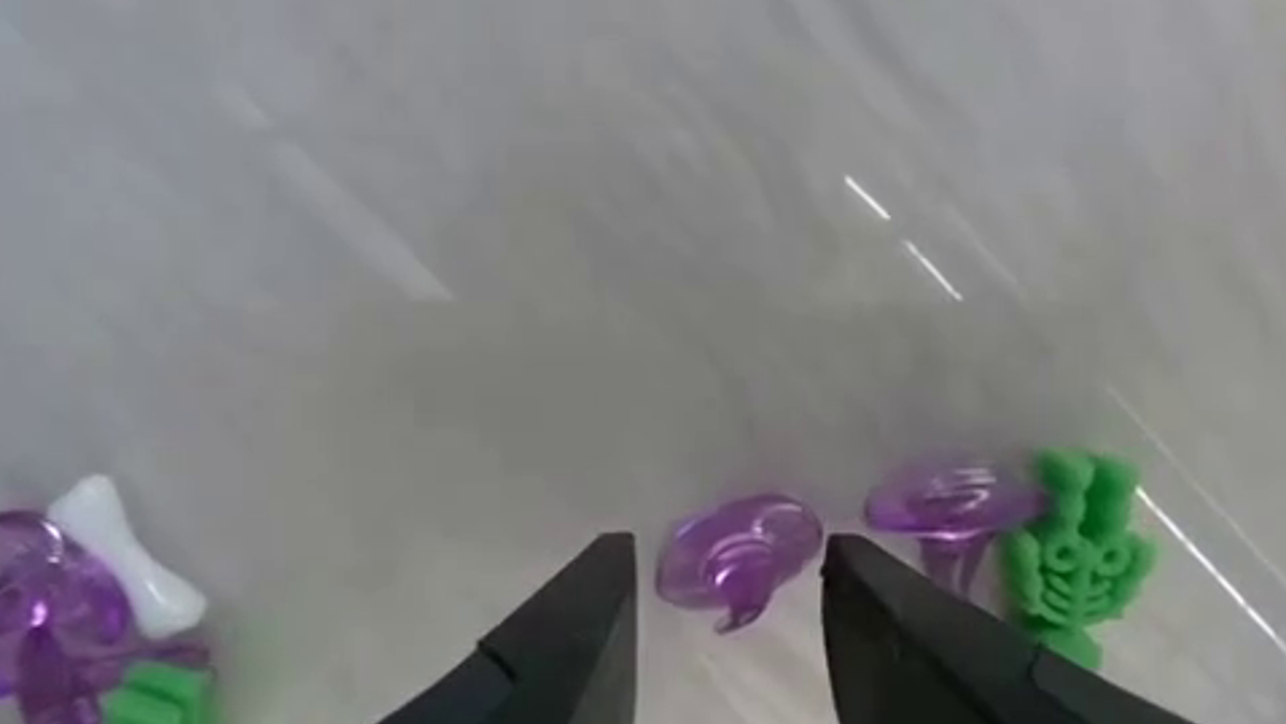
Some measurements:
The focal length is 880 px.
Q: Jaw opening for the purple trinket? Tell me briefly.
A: For the purple trinket, the width is 1.6 cm.
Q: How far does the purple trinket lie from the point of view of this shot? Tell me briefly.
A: The depth at the purple trinket is 12.2 cm.
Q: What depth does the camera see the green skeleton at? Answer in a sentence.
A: In camera coordinates, the green skeleton has a depth of 11.3 cm.
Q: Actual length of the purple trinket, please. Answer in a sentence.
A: The real-world length of the purple trinket comes to approximately 2.2 cm.
